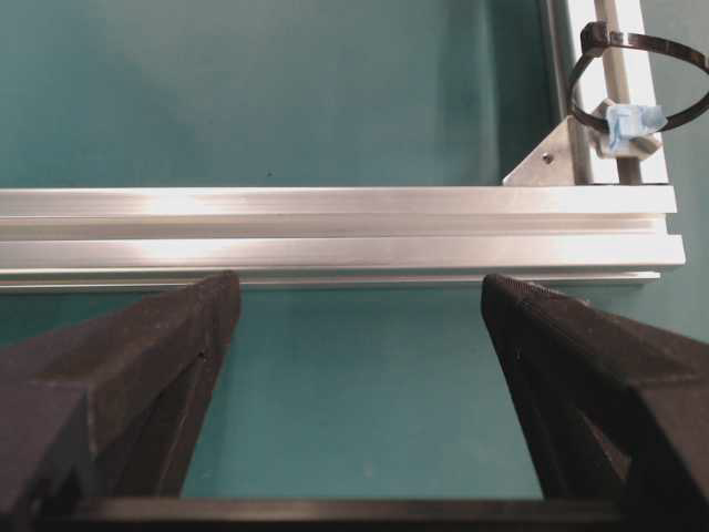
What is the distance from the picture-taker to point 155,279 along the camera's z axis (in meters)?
0.242

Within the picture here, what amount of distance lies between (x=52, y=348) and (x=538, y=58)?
248 mm

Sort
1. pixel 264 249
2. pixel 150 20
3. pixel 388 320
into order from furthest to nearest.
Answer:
pixel 150 20
pixel 388 320
pixel 264 249

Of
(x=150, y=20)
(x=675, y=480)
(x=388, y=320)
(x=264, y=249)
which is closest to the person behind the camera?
(x=675, y=480)

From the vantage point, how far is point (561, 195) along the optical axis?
0.810ft

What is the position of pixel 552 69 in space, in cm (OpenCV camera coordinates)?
(8.5, -7.8, 28.6)

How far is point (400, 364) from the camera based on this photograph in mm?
258

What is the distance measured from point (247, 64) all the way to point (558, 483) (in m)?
0.216

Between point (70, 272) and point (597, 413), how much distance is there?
0.591 ft

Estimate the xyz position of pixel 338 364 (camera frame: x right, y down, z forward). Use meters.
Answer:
(-0.001, 0.037, 0.256)

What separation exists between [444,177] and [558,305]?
0.152 metres

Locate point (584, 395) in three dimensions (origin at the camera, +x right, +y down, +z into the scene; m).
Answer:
(0.037, 0.020, 0.108)

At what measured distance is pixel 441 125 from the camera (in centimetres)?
28.4

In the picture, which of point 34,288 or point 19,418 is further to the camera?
point 34,288

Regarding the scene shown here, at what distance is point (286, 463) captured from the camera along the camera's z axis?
0.246m

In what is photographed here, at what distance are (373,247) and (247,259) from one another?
4.3cm

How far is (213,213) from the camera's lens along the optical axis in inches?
9.34

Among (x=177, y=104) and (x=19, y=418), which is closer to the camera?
(x=19, y=418)

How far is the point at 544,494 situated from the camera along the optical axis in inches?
5.07

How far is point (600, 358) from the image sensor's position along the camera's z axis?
10.4 centimetres

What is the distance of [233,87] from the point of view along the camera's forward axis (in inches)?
11.16

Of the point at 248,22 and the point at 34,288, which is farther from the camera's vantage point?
the point at 248,22

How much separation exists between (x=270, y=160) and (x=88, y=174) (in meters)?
0.070
